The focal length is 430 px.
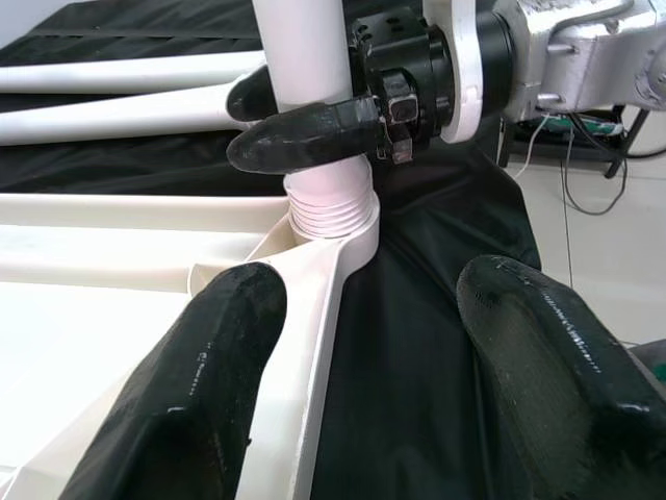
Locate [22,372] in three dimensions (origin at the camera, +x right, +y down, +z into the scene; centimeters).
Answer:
(-17.8, 6.9, 23.7)

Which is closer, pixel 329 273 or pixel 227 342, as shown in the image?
pixel 227 342

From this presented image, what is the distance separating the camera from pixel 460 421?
0.662 feet

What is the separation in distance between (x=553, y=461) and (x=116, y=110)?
40.4 centimetres

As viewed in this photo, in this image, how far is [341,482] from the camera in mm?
190

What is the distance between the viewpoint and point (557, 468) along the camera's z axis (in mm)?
65

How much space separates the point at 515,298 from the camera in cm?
7.7

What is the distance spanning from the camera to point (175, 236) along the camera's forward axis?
0.289 metres

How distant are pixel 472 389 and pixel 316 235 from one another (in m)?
0.115

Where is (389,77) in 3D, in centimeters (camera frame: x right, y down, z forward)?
(2.1, -7.0, 17.2)

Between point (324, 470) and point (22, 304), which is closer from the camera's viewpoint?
point (324, 470)

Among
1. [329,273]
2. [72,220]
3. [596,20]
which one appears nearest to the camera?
[596,20]

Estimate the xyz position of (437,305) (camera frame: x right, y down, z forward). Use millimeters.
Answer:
(56, 31, 239)

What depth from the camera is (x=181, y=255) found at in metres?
0.275

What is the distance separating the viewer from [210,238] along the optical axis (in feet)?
0.934

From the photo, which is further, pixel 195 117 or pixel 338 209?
pixel 195 117

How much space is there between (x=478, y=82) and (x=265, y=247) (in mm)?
141

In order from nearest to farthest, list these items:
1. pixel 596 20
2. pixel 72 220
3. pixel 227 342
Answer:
pixel 227 342 → pixel 596 20 → pixel 72 220

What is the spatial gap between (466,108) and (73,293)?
0.850ft

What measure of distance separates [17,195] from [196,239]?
5.85 inches

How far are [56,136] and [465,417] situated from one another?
1.328ft

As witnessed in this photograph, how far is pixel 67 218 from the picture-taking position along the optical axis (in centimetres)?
30.7

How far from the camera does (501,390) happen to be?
0.083 metres
